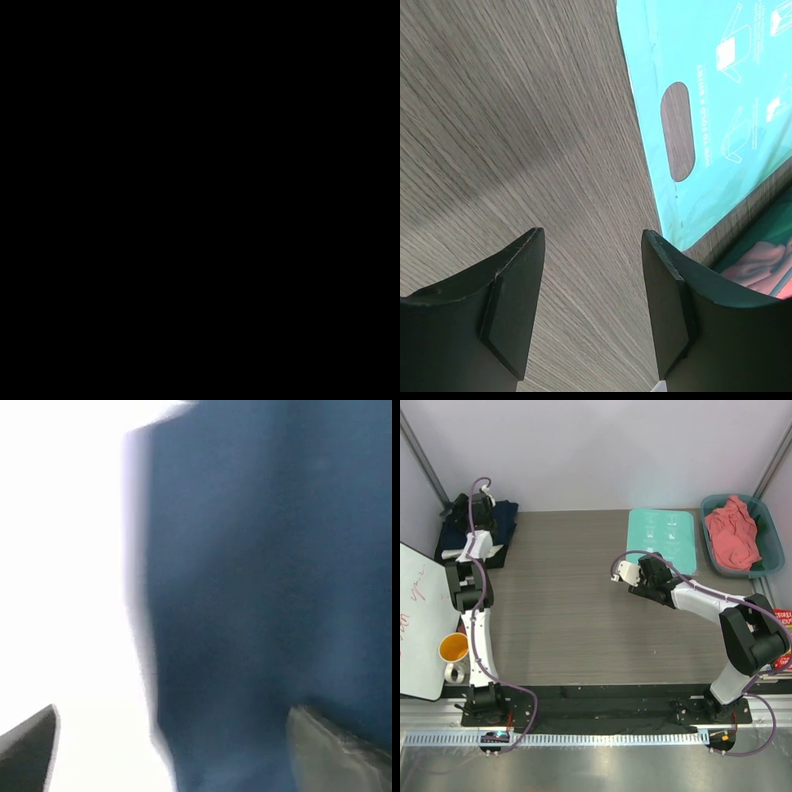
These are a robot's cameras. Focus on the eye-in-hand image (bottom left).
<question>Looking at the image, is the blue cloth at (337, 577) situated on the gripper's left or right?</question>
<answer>right</answer>
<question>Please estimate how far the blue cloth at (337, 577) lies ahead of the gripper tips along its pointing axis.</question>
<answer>12mm</answer>
